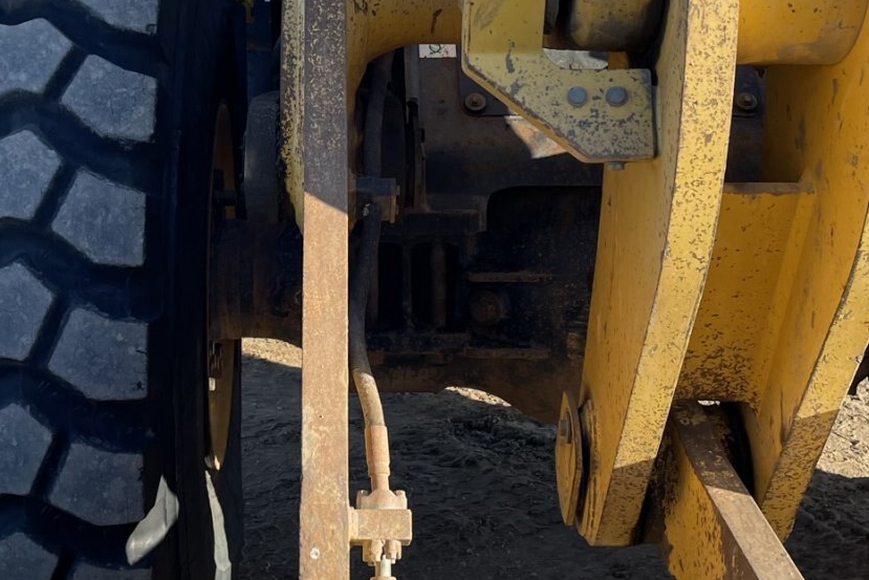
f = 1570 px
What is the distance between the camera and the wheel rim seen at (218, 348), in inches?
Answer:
135.8 in.
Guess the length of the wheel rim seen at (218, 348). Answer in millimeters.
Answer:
811 mm.
